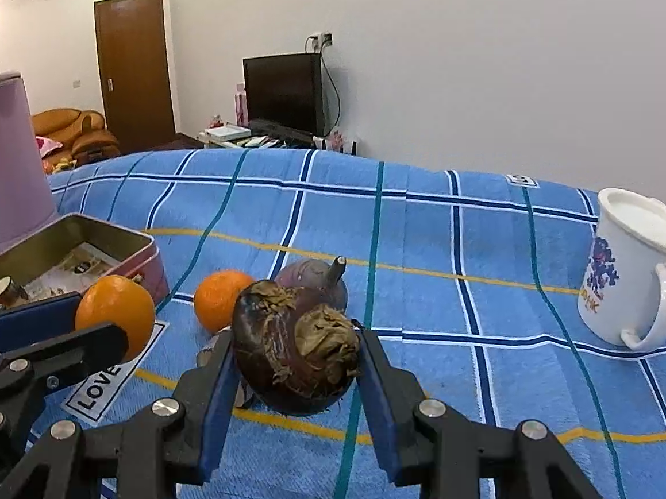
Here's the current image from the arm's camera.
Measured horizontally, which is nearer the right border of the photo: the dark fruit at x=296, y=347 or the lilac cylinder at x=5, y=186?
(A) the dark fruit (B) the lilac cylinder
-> A
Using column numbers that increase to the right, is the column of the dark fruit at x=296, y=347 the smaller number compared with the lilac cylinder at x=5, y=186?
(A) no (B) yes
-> A
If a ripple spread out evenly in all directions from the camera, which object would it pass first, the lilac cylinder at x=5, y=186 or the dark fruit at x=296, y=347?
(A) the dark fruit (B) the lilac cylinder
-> A
